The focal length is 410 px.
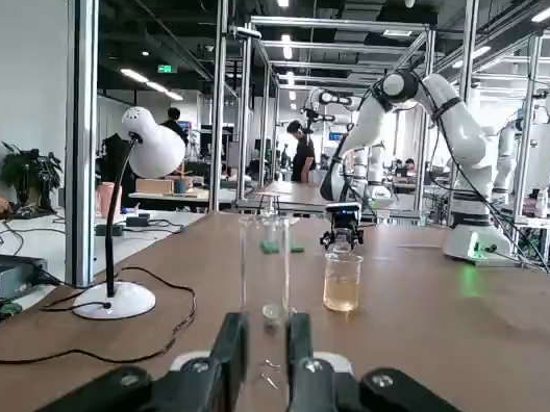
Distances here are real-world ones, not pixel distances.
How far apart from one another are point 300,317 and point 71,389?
0.45 m

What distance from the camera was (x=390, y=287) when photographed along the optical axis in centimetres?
92.5

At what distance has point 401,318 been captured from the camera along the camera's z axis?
740 millimetres

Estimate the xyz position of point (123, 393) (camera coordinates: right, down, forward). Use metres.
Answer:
(-0.037, 0.046, 0.100)

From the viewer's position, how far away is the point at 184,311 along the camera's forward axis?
72.9 cm

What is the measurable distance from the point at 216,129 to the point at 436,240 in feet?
3.71

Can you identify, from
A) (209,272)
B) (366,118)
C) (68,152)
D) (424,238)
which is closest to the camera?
(68,152)

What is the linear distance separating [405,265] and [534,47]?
7.217 feet

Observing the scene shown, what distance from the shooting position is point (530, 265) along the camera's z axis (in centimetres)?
119.6

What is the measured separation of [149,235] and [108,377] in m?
1.37

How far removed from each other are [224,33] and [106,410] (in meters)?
1.99

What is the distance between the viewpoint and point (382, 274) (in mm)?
1045

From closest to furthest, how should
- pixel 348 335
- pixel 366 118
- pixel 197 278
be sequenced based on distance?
1. pixel 348 335
2. pixel 197 278
3. pixel 366 118

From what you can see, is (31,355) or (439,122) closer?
(31,355)

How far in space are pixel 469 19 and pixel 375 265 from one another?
1340mm

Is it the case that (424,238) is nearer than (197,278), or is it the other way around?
(197,278)

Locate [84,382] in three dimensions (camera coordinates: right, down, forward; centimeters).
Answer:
(-23.0, 21.4, 49.6)

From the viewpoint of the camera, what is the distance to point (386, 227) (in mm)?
1845

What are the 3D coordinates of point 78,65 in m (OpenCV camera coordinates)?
(-0.370, -0.267, 0.771)

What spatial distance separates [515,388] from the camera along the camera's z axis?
1.691 feet

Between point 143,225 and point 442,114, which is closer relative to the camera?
point 442,114

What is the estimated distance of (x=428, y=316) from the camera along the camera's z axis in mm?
758

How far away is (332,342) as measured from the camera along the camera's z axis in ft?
2.08
